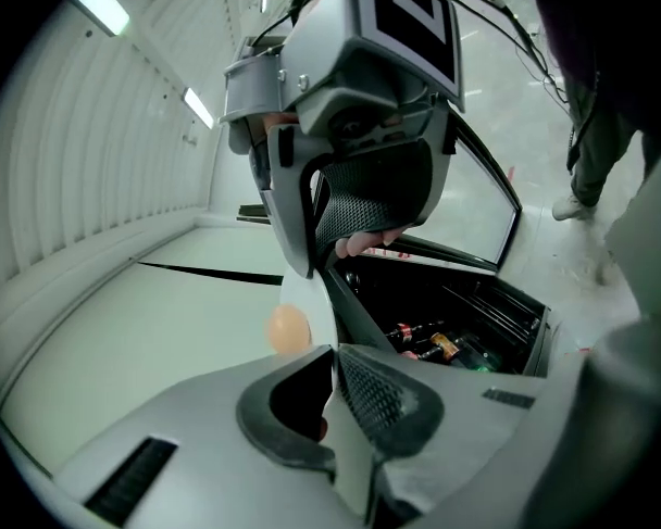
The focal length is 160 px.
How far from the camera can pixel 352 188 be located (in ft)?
0.42

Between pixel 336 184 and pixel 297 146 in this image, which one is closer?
pixel 297 146

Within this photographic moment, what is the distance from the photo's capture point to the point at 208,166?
9.572ft

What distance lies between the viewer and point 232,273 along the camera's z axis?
1.54m

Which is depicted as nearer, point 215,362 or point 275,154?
point 275,154

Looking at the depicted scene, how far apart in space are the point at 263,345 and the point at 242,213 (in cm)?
294.7

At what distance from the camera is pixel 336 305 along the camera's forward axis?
0.17 metres

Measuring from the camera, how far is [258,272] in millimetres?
1667

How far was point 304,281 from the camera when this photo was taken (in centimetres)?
14.8

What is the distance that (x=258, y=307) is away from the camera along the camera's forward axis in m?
1.22

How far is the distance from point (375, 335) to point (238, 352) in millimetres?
965

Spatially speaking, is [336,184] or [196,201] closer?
[336,184]

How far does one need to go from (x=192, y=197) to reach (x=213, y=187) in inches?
21.88

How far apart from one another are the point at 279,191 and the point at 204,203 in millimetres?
4410

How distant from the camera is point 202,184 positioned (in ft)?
9.86

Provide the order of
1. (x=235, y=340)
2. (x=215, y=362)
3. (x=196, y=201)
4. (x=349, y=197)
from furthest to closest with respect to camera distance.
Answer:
(x=196, y=201) → (x=235, y=340) → (x=215, y=362) → (x=349, y=197)

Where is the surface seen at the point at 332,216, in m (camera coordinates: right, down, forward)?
(0.001, -0.042, 0.140)

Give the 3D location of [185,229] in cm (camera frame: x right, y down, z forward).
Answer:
(-245.8, -59.2, 224.6)

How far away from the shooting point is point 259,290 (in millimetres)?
1440

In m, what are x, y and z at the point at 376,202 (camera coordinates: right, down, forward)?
(0.036, -0.048, 0.120)

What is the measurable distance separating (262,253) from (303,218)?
88.11 inches

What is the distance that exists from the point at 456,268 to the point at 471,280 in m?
0.17

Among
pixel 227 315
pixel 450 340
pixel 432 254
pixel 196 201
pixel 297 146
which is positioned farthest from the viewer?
pixel 196 201
